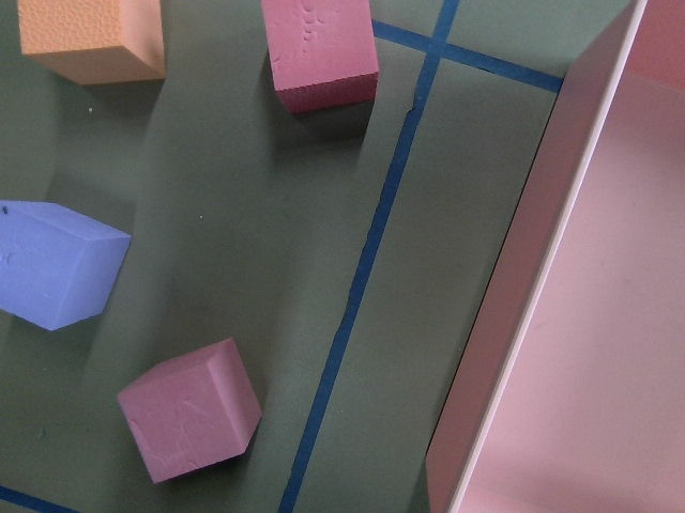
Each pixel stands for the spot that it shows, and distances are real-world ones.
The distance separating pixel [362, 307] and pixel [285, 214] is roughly 0.08 metres.
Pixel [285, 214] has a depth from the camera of 0.34 metres.
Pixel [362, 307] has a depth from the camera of 0.34 metres.
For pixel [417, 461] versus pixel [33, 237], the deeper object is pixel [417, 461].
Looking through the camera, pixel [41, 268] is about 0.29 metres away.
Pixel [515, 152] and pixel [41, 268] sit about 0.30 metres from each other.
